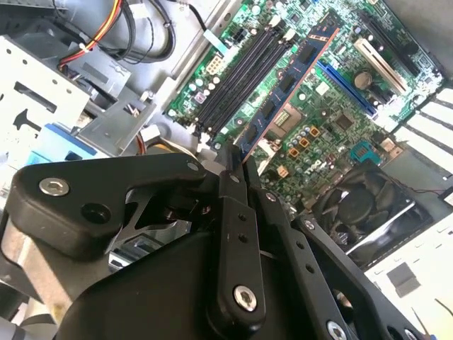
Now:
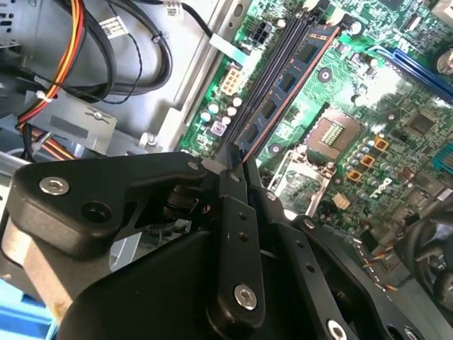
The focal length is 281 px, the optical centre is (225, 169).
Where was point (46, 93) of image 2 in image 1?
[85, 46]
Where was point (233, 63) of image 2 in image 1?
[217, 52]
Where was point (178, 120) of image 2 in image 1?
[172, 87]
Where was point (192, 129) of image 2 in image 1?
[181, 95]
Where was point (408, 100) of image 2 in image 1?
[336, 103]
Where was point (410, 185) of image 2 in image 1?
[332, 166]
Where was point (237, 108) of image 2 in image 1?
[215, 84]
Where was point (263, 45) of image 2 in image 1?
[240, 44]
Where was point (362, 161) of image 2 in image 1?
[300, 142]
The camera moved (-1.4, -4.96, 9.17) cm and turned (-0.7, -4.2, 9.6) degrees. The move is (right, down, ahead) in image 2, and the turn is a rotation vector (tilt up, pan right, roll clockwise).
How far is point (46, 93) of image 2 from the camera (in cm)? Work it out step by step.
Match in image 1: (85, 46)
Lens distortion: small
With the camera's turn undone = (85, 46) rotated by (0.7, 4.2, -9.6) degrees = (91, 69)
Disparity in x = 91 - 46 = 45 px
Pixels from centre = 91 - 225 = -134 px
Depth = (focal length * move right - pixels from centre * move ahead) / disparity = (281 * (-1.4) - (-134) * 9.17) / 45 = (-393.4 - (-1228.78)) / 45 = 835.38 / 45 = 18.6 cm
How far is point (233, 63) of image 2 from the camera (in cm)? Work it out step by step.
Match in image 1: (217, 52)
Lens distortion: small
With the camera's turn undone = (217, 52) rotated by (0.7, 4.2, -9.6) degrees = (218, 49)
Disparity in x = 218 - 233 = -15 px
Pixels from centre = 218 - 225 = -7 px
Depth = (focal length * move right - pixels from centre * move ahead) / disparity = (281 * (-1.4) - (-7) * 9.17) / (-15) = (-393.4 - (-64.19)) / (-15) = -329.21 / (-15) = 21.9 cm
